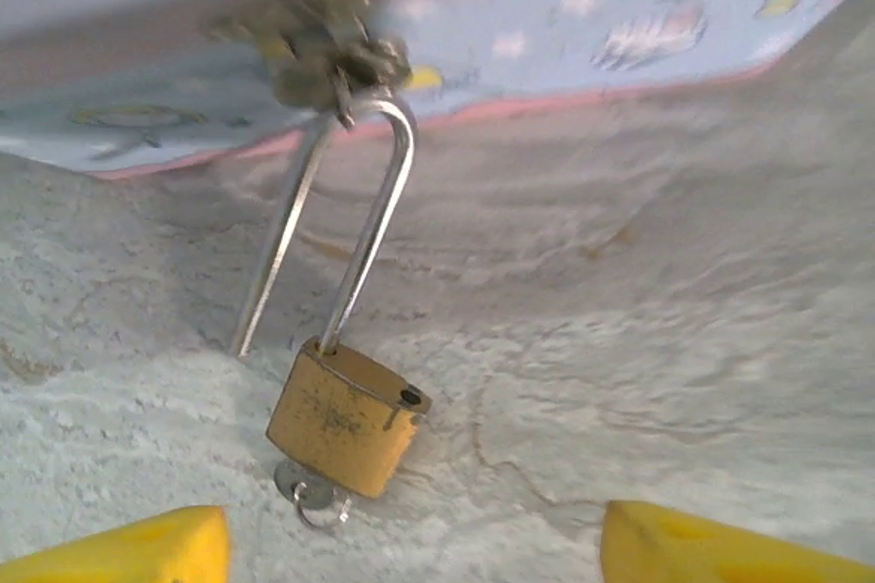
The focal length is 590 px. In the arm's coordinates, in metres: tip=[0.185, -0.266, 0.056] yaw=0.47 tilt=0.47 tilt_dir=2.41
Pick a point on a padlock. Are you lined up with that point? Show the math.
Padlock: pixel (347, 432)
Going straight down, the gripper lands at: (445, 465)
Gap right in the picture ≈ -0.019 m
Gap up in the picture ≈ 0.010 m
Picture right, in the arm's axes = (cos(yaw), sin(yaw)) = (cos(0.47), sin(0.47)) = (0.892, 0.453)
Picture up, in the arm's axes = (-sin(yaw), cos(yaw)) = (-0.453, 0.892)
Move = gap right * picture right + gap up * picture up = -0.019 * (0.892, 0.453) + 0.010 * (-0.453, 0.892) = (-0.021, 0.000) m
New position = tip + move = (0.185, -0.266) + (-0.021, 0.000) = (0.164, -0.266) m
Length of the move = sqrt((-0.021)^2 + 0.000^2) = 0.021 m
Lined up (within 0.02 m)? 0.021 >= 0.02, so no
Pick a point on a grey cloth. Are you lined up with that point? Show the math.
Grey cloth: pixel (636, 329)
Going straight down, the gripper lands at: (445, 465)
Gap right in the picture ≈ 0.042 m
Gap up in the picture ≈ 0.031 m
Picture right, in the arm's axes = (cos(yaw), sin(yaw)) = (cos(0.47), sin(0.47)) = (0.892, 0.453)
Picture up, in the arm's axes = (-sin(yaw), cos(yaw)) = (-0.453, 0.892)
Move = gap right * picture right + gap up * picture up = 0.042 * (0.892, 0.453) + 0.031 * (-0.453, 0.892) = (0.023, 0.047) m
New position = tip + move = (0.185, -0.266) + (0.023, 0.047) = (0.208, -0.219) m
Length of the move = sqrt(0.023^2 + 0.047^2) = 0.052 m
Lined up (within 0.02 m)? 0.052 >= 0.02, so no
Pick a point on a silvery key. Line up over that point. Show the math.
Silvery key: pixel (311, 495)
Going straight down, the gripper lands at: (445, 465)
Gap right in the picture ≈ -0.032 m
Gap up in the picture ≈ -0.010 m
Picture right, in the arm's axes = (cos(yaw), sin(yaw)) = (cos(0.47), sin(0.47)) = (0.892, 0.453)
Picture up, in the arm's axes = (-sin(yaw), cos(yaw)) = (-0.453, 0.892)
Move = gap right * picture right + gap up * picture up = -0.032 * (0.892, 0.453) + (-0.010) * (-0.453, 0.892) = (-0.024, -0.023) m
New position = tip + move = (0.185, -0.266) + (-0.024, -0.023) = (0.161, -0.289) m
Length of the move = sqrt((-0.024)^2 + (-0.023)^2) = 0.033 m
Lined up before the move (within 0.02 m)? 0.033 >= 0.02, so no
